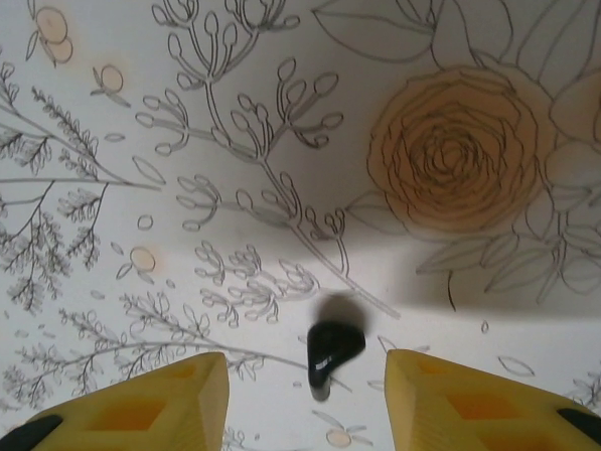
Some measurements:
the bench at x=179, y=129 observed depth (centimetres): 10.4
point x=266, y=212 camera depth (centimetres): 10.8
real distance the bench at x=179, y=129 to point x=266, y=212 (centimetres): 3.2
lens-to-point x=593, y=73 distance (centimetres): 7.6
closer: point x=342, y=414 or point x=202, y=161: point x=202, y=161
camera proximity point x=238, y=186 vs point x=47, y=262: point x=238, y=186
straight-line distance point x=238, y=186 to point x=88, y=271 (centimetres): 6.8
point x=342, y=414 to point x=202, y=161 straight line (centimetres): 9.3
